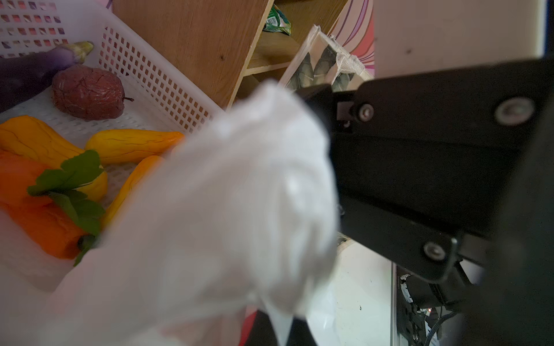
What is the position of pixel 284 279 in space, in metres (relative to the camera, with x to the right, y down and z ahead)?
(0.002, 0.036, 0.068)

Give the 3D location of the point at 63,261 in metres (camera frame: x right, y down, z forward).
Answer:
(-0.229, 0.090, 0.205)

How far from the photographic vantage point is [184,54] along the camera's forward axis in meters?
0.31

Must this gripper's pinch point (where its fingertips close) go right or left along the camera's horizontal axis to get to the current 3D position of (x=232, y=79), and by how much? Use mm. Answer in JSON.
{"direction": "left", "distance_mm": 68}

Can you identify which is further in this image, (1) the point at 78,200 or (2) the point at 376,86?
(1) the point at 78,200

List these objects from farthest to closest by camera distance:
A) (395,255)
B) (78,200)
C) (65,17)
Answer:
(65,17) → (78,200) → (395,255)

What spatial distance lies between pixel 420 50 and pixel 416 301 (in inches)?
20.68

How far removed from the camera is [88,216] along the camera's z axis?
191 mm

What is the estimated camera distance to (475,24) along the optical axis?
0.06m

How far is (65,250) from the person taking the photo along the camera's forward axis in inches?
7.43

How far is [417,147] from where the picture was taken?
0.07 meters

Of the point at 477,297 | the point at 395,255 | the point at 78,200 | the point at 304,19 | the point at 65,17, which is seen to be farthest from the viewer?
the point at 304,19

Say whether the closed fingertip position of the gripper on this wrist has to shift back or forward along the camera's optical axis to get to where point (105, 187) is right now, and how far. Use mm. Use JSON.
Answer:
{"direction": "forward", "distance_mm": 141}

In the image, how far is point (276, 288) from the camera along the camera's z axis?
0.07 meters

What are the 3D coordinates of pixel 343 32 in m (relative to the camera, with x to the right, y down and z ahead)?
(0.183, -0.365, 0.548)

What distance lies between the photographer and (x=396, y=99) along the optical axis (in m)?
0.07

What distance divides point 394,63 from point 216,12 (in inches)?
10.28

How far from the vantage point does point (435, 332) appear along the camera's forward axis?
0.42 m

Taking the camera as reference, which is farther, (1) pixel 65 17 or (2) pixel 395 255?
(1) pixel 65 17

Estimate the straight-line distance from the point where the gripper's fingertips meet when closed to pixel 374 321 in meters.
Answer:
0.39

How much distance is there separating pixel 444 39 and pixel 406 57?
1.3 centimetres

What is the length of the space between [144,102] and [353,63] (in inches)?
13.53

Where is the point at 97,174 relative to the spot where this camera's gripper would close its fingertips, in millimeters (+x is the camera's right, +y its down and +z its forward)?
(-184, -47, 103)

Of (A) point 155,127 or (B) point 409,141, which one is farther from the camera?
(A) point 155,127

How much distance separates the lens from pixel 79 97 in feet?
0.85

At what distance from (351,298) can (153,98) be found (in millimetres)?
493

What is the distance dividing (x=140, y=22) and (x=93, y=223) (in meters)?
0.31
